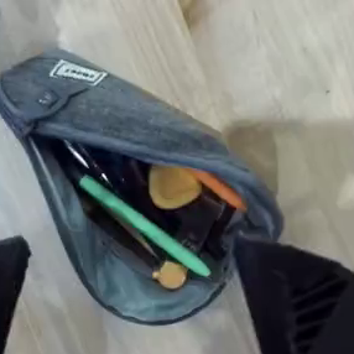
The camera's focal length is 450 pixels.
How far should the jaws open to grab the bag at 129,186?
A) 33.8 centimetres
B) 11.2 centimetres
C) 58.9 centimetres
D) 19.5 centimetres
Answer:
B) 11.2 centimetres
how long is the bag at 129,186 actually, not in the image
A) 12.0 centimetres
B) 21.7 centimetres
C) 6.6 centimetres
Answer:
B) 21.7 centimetres
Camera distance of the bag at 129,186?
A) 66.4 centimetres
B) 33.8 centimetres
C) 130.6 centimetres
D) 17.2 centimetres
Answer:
B) 33.8 centimetres
